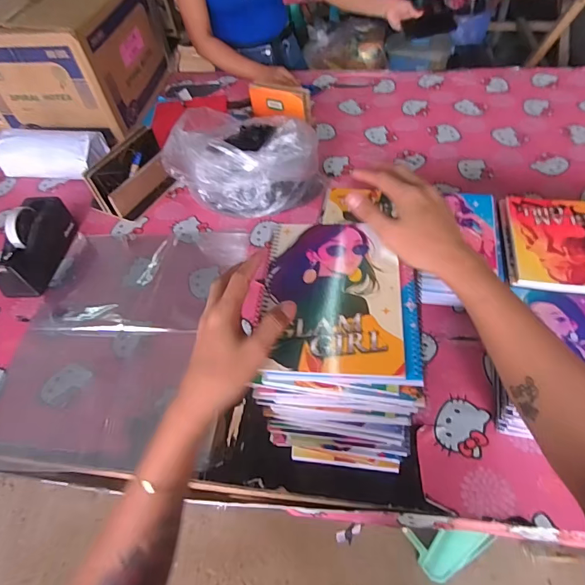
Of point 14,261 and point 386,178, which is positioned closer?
point 386,178

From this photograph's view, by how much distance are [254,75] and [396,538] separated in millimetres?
1540

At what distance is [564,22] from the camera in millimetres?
2098

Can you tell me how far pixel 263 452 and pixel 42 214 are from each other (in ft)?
2.207

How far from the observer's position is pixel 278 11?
4.448 ft

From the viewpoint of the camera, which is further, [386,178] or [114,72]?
[114,72]

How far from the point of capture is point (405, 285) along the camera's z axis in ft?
1.445

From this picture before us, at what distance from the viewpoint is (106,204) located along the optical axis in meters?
0.954

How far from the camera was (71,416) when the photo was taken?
2.303 ft

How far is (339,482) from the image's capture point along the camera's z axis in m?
0.592

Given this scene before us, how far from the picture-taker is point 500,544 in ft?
4.096

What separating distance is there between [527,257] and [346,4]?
107.9cm

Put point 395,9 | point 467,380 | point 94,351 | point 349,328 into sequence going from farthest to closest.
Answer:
point 395,9 > point 94,351 > point 467,380 > point 349,328

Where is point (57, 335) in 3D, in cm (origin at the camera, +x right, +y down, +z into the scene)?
(-44.1, 7.9, 79.7)

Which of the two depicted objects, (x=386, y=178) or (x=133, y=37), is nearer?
(x=386, y=178)

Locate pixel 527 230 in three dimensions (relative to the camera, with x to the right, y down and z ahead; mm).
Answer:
(405, -107, 694)

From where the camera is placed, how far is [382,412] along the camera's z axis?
439mm

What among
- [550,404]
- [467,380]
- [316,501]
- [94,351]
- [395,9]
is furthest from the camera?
[395,9]

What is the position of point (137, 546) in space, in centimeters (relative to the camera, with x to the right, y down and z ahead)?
(-12.4, 20.4, 34.7)

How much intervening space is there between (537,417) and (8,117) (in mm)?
1402

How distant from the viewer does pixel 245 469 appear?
603 millimetres

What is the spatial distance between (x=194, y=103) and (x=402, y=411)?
1205 millimetres

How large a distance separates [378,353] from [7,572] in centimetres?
163.5
